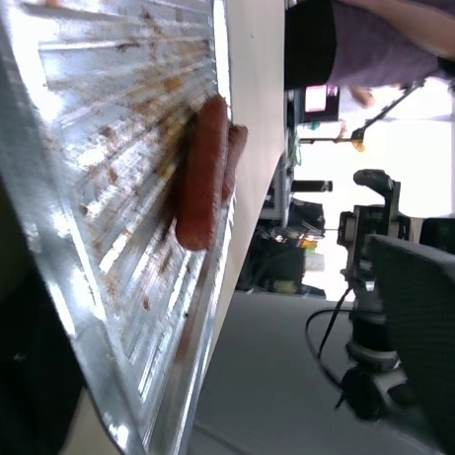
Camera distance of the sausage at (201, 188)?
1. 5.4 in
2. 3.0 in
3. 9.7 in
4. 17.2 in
1
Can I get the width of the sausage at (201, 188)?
0.6 in
